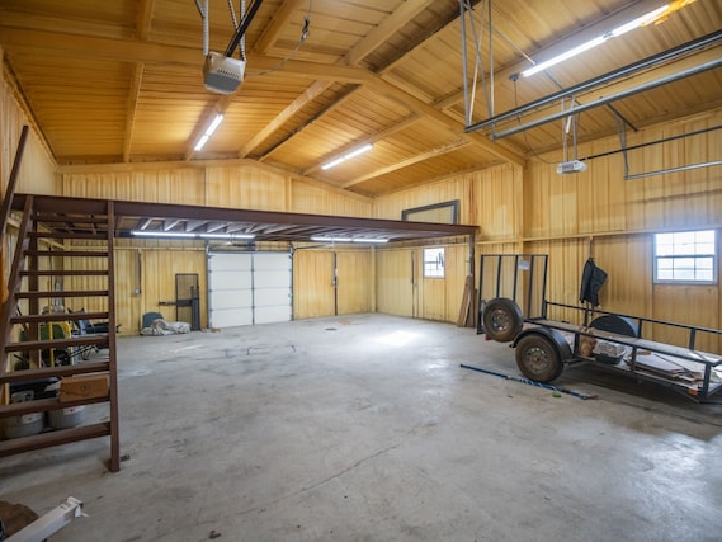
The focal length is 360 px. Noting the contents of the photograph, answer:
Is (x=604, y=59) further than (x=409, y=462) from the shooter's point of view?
Yes

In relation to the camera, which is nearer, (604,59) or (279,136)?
(604,59)

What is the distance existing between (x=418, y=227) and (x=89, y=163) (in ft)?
32.1

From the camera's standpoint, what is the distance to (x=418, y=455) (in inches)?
147

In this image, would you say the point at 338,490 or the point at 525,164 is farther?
the point at 525,164

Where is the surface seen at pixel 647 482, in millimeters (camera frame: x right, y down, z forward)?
(2601, 1920, 3177)

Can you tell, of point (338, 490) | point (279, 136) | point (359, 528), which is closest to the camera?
point (359, 528)

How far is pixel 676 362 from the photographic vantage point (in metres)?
5.05

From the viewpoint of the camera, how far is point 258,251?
44.0 feet

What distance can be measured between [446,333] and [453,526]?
8023 millimetres

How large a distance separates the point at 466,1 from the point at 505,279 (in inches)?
262

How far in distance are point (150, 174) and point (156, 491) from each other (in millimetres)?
10885

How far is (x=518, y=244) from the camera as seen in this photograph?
1019cm

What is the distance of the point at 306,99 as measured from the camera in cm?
814

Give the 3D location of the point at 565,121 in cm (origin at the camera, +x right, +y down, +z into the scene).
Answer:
(459, -336, 791)

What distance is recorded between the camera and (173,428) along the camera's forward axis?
454 centimetres

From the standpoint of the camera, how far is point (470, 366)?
6893 millimetres

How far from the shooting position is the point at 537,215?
390 inches

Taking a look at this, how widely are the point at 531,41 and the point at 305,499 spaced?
24.7 ft

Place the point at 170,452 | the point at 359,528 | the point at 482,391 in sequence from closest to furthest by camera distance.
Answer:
the point at 359,528, the point at 170,452, the point at 482,391

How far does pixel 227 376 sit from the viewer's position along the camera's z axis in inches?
263

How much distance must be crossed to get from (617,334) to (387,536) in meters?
5.31

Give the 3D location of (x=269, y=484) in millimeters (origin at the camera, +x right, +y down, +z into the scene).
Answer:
(-835, 1955, 3299)
